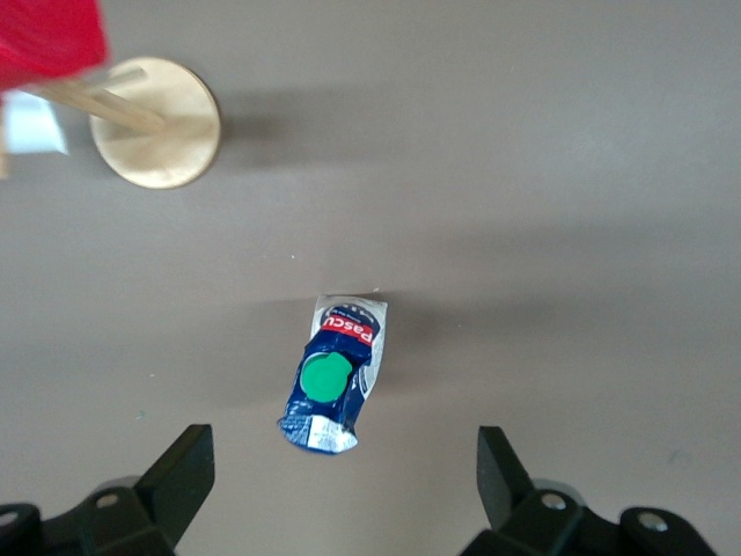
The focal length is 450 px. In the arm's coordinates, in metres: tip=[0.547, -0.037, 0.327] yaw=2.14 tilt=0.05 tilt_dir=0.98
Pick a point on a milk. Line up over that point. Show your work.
Milk: at (336, 373)
Where the gripper would land: (355, 343)
Gap right in the image ~ -0.014 m
Gap up in the image ~ -0.017 m
Image right, in the arm's axes = (cos(yaw), sin(yaw)) = (cos(2.14), sin(2.14)) = (-0.539, 0.842)
Image up, in the arm's axes = (-sin(yaw), cos(yaw)) = (-0.842, -0.539)
Move = gap right * image right + gap up * image up = -0.014 * (-0.539, 0.842) + (-0.017) * (-0.842, -0.539) = (0.022, -0.003) m
Goal = tip + move = (0.547, -0.037) + (0.022, -0.003) = (0.569, -0.040) m
Length of the move = sqrt(0.022**2 + (-0.003)**2) = 0.022 m
Lined up to begin with (within 0.02 m)? 0.022 >= 0.02, so no
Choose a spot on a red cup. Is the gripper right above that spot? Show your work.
Red cup: at (46, 42)
Where the gripper would land: (355, 343)
Gap right in the image ~ -0.120 m
Gap up in the image ~ 0.159 m
Image right, in the arm's axes = (cos(yaw), sin(yaw)) = (cos(2.14), sin(2.14)) = (-0.539, 0.842)
Image up, in the arm's axes = (-sin(yaw), cos(yaw)) = (-0.842, -0.539)
Move = gap right * image right + gap up * image up = -0.120 * (-0.539, 0.842) + 0.159 * (-0.842, -0.539) = (-0.069, -0.187) m
Goal = tip + move = (0.547, -0.037) + (-0.069, -0.187) = (0.478, -0.224) m
Length of the move = sqrt((-0.069)**2 + (-0.187)**2) = 0.199 m
Lined up (within 0.02 m)? 0.199 >= 0.02, so no
